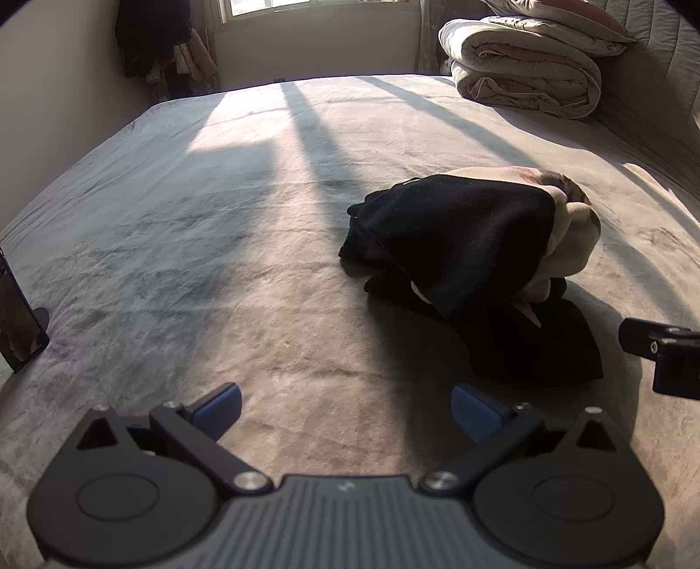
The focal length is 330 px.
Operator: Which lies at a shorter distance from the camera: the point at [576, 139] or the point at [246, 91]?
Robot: the point at [576, 139]
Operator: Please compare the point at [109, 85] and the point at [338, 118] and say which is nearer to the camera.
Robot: the point at [338, 118]
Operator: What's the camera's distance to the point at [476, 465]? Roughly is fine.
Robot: 0.06 m
